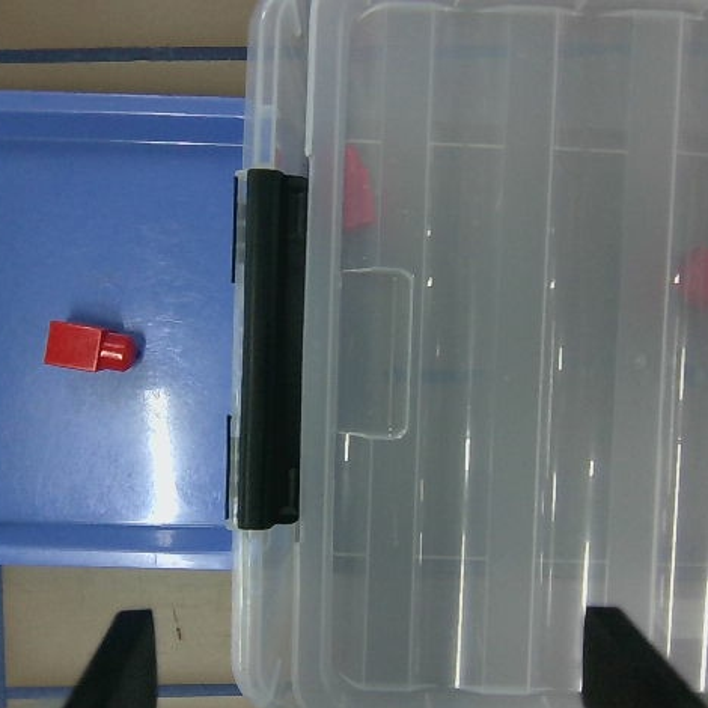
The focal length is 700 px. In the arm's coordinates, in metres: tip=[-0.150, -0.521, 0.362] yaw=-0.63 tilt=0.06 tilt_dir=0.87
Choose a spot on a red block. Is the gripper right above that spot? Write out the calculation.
Red block: pixel (82, 347)
Where the gripper would land: (334, 420)
Error right in the picture ≈ -0.176 m
Error up in the picture ≈ 0.058 m
Picture right, in the arm's axes = (cos(yaw), sin(yaw)) = (cos(-0.63), sin(-0.63)) = (0.808, -0.589)
Picture up, in the arm's axes = (-sin(yaw), cos(yaw)) = (0.589, 0.808)
Move = error right × picture right + error up × picture up = -0.176 × (0.808, -0.589) + 0.058 × (0.589, 0.808) = (-0.108, 0.151) m
Target = tip + move = (-0.150, -0.521) + (-0.108, 0.151) = (-0.258, -0.370) m
Length of the move = √((-0.108)² + 0.151²) = 0.186 m
Lined up (within 0.02 m)? 0.186 ≥ 0.02, so no
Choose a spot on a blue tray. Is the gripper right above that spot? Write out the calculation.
Blue tray: pixel (62, 204)
Where the gripper would land: (334, 420)
Error right in the picture ≈ -0.198 m
Error up in the picture ≈ 0.163 m
Picture right, in the arm's axes = (cos(yaw), sin(yaw)) = (cos(-0.63), sin(-0.63)) = (0.808, -0.589)
Picture up, in the arm's axes = (-sin(yaw), cos(yaw)) = (0.589, 0.808)
Move = error right × picture right + error up × picture up = -0.198 × (0.808, -0.589) + 0.163 × (0.589, 0.808) = (-0.064, 0.248) m
Target = tip + move = (-0.150, -0.521) + (-0.064, 0.248) = (-0.214, -0.273) m
Length of the move = √((-0.064)² + 0.248²) = 0.256 m
Lined up (within 0.02 m)? 0.256 ≥ 0.02, so no
